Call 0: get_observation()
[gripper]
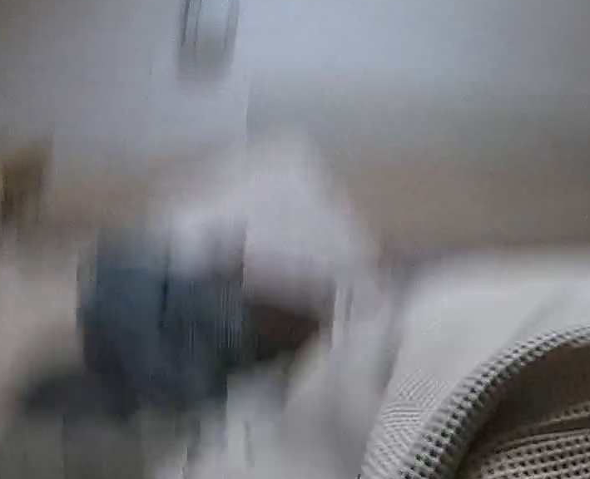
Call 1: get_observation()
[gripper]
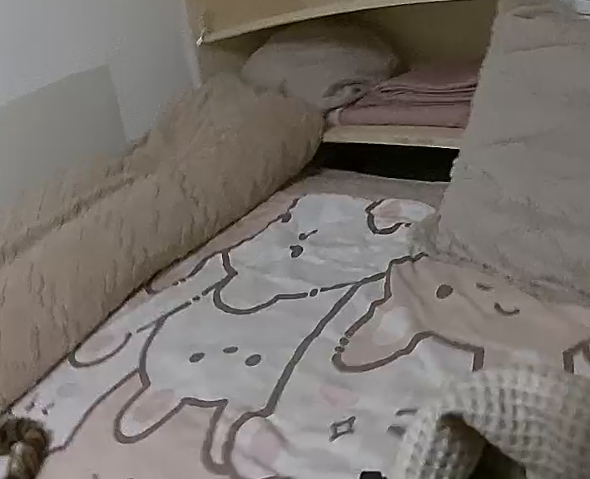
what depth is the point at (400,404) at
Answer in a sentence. I'd estimate 480 millimetres.
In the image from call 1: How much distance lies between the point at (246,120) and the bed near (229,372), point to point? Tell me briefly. 568 millimetres or so.
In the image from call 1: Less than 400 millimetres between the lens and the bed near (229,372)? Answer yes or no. No.
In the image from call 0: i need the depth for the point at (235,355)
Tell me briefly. 680 millimetres, roughly.
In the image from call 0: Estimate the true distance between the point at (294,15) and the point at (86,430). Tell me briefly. About 1157 millimetres, straight-line.
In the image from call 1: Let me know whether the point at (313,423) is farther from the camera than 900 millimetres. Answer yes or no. No.
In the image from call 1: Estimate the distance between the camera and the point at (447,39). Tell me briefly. 1090 millimetres.
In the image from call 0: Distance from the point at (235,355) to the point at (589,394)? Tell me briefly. Just about 622 millimetres.
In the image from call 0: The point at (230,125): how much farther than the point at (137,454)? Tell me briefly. 892 millimetres farther.
